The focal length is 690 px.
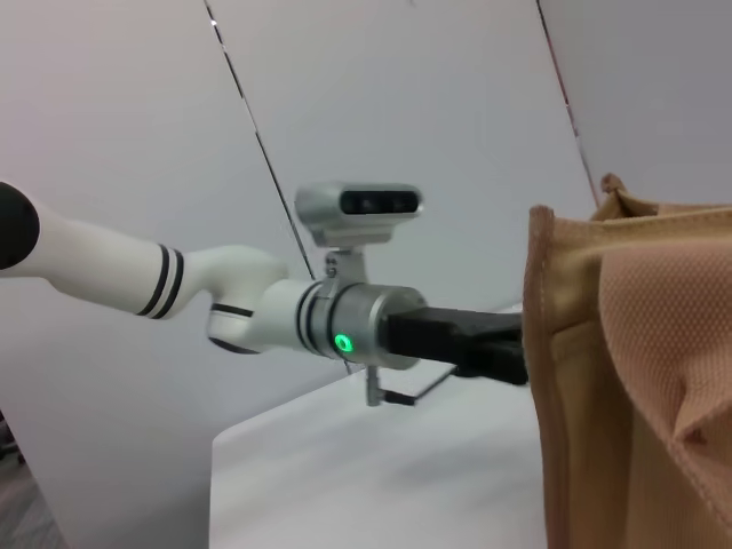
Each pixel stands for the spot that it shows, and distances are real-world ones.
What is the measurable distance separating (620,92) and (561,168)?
0.487 ft

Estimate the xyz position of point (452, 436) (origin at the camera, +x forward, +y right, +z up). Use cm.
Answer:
(63.6, 7.2, -14.7)

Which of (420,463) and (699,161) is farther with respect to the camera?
(699,161)

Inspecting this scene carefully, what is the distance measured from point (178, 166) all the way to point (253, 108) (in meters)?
0.11

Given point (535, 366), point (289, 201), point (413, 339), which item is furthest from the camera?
point (289, 201)

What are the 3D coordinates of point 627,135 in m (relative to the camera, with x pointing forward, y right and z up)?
(0.840, 0.305, 0.169)

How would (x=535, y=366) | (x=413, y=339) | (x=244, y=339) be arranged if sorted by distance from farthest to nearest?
(x=244, y=339), (x=413, y=339), (x=535, y=366)

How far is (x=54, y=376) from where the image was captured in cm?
80.1

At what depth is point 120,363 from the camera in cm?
82.0

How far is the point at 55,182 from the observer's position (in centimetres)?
77.1

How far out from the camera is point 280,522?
0.59m

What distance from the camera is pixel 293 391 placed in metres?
0.89

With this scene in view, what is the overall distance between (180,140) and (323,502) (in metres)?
0.44

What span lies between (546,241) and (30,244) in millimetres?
374

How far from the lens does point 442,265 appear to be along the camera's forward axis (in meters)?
0.92

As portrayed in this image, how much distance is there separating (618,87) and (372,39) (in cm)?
29.8

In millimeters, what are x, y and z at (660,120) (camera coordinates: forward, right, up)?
(774, 317, 172)

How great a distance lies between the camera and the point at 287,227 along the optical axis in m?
0.85

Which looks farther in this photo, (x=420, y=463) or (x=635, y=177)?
(x=635, y=177)

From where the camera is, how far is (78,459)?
2.697ft

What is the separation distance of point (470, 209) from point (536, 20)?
25.8cm

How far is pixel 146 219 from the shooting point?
80.2 centimetres

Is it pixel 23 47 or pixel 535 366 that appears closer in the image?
pixel 535 366
